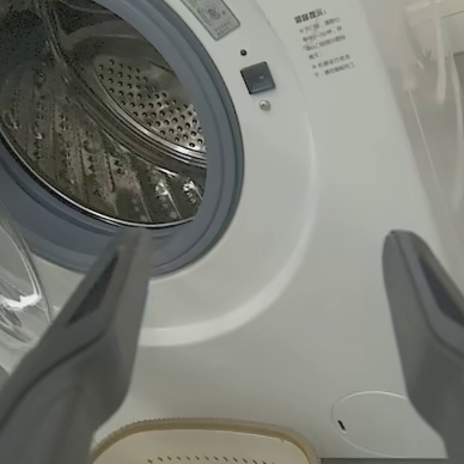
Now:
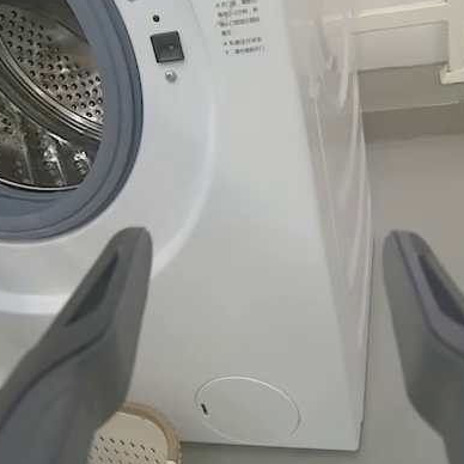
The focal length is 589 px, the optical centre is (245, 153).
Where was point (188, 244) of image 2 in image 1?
[304, 262]
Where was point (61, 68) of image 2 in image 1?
[161, 105]
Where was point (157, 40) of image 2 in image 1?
[247, 72]
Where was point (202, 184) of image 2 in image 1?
[311, 204]
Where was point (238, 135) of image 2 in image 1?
[340, 153]
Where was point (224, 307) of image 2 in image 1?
[350, 322]
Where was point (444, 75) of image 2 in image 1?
out of view
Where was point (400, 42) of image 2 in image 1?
out of view
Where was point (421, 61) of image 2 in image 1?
out of view
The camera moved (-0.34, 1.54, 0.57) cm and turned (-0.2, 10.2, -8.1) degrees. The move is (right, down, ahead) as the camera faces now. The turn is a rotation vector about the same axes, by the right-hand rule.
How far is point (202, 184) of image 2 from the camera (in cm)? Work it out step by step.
In image 1: (311, 204)
Lens distortion: small
Without the rotation = (311, 204) rotated by (0.2, -10.2, 8.1) degrees = (198, 203)
Shift in y = 203 - 184 = 19 px
Pixels from centre = 203 - 153 = 50 px
Depth = (focal length · move down - pixels from centre · move ahead) / shift = (589 · 1.54 - 50 · 0.57) / 19 = (907.06 - 28.5) / 19 = 878.56 / 19 = 46.2 cm
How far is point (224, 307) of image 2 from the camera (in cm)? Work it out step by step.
In image 1: (350, 322)
Lens distortion: small
Without the rotation = (350, 322) rotated by (0.2, -10.2, 8.1) degrees = (220, 323)
Shift in y = 323 - 307 = 16 px
Pixels from centre = 323 - 153 = 170 px
Depth = (focal length · move down - pixels from centre · move ahead) / shift = (589 · 1.54 - 170 · 0.57) / 16 = (907.06 - 96.9) / 16 = 810.16 / 16 = 50.6 cm
